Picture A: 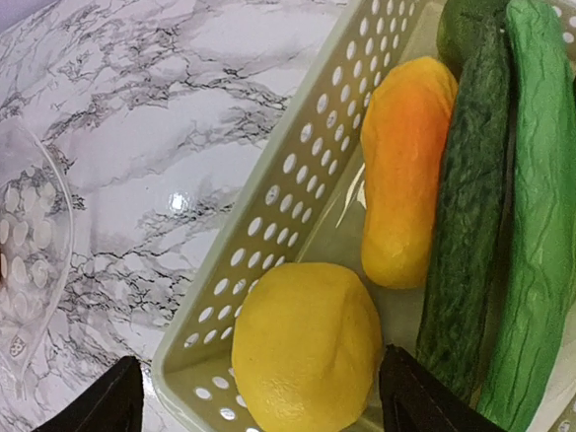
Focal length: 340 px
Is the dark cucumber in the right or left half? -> right
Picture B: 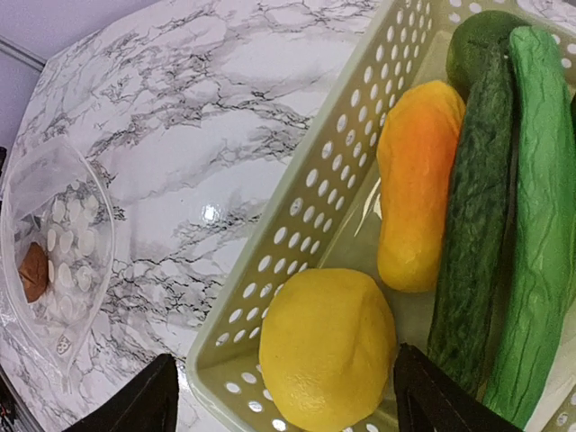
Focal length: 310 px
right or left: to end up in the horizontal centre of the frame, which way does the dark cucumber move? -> left
